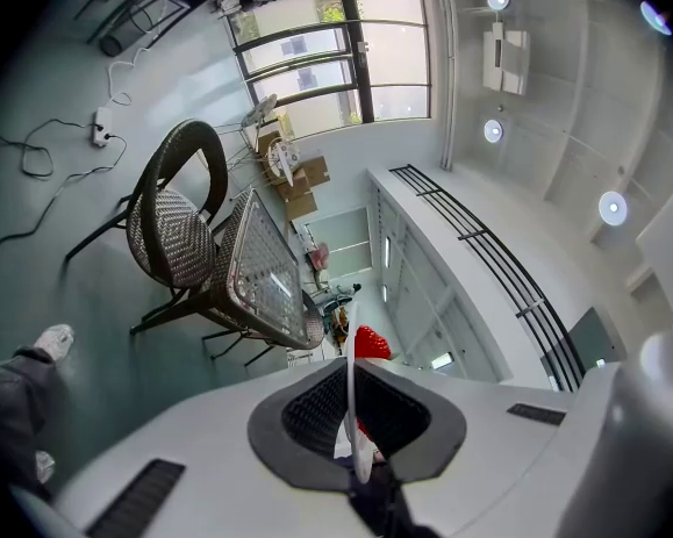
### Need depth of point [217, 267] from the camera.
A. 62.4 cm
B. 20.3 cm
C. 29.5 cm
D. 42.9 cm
D

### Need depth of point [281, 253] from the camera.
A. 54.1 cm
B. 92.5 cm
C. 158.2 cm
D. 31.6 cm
B

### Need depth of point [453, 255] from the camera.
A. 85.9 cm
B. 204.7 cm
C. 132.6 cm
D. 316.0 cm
B

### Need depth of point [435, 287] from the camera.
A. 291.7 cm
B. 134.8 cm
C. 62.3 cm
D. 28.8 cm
A

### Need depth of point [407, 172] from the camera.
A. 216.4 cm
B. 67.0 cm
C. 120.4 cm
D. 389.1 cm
D

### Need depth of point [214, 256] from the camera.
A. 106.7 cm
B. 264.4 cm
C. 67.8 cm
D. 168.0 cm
C

